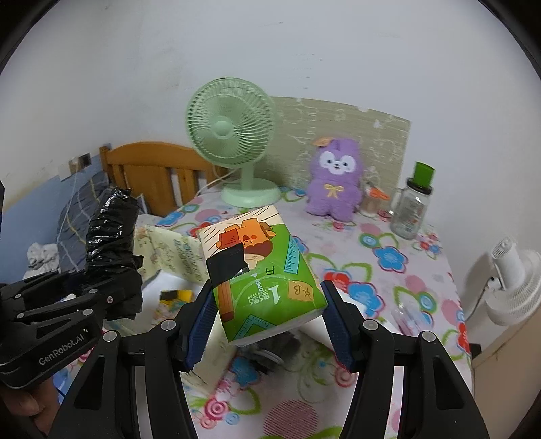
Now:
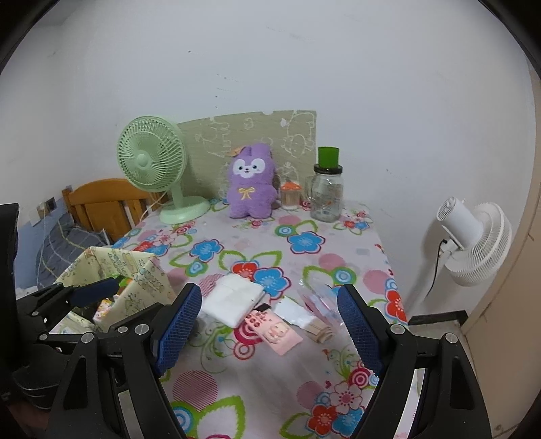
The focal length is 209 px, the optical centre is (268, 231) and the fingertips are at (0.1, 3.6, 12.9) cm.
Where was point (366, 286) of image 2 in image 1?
[443, 315]
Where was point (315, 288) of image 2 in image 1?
[411, 313]
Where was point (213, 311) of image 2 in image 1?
[313, 329]
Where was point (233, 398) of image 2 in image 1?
[334, 428]
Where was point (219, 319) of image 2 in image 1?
[320, 340]
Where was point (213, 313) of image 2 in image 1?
[314, 332]
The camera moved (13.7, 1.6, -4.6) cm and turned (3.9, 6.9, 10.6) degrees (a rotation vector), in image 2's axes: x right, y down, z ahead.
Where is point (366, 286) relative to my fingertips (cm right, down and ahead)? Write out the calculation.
In image 1: (443, 315)
Lens distortion: too large to triangulate
Depth by eye ≈ 32.5 cm
Right of the camera ≈ 16.9 cm
Down from the camera ≈ 9.6 cm
Offset = (right, down, depth) − fingertips = (16.9, 9.6, 32.5) − (0.1, 3.6, 12.9) = (16.8, 6.0, 19.6) cm
Between the fingers? no
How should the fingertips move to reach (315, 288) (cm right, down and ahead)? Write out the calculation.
In image 1: (411, 313)
Lens distortion: too large to triangulate
Depth by eye ≈ 30.3 cm
Right of the camera ≈ 7.1 cm
Down from the camera ≈ 8.8 cm
Offset = (right, down, depth) − fingertips = (7.1, 8.8, 30.3) − (0.1, 3.6, 12.9) = (7.0, 5.2, 17.4) cm
Between the fingers? no
